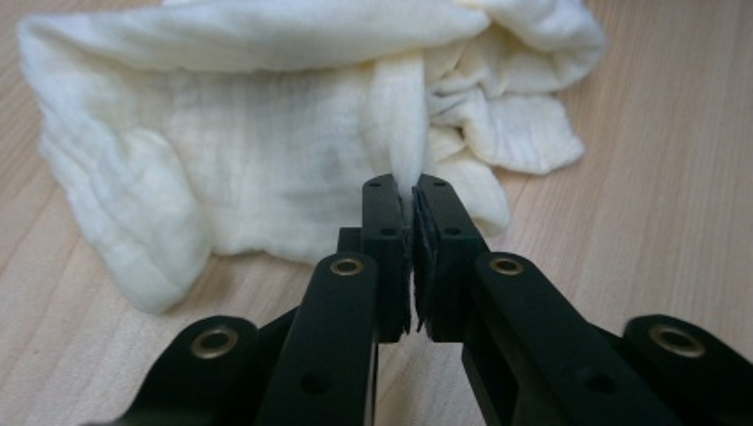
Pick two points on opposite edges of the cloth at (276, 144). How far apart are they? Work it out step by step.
True span ≈ 17.0 cm
Opposite edges: (52, 169), (565, 112)
Apparent span = √((565 − 52)² + (169 − 112)²) = 516 px
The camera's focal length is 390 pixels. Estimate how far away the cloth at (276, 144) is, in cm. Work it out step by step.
Distance from the camera = focal length × true span / apparent span = 390 × 17.0 / 516 = 12.8 cm
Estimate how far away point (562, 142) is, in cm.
14.1
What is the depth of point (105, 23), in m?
0.10
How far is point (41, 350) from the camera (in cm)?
10.9
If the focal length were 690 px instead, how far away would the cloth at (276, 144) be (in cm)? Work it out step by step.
Distance from the camera = focal length × true span / apparent span = 690 × 17.0 / 516 = 22.7 cm
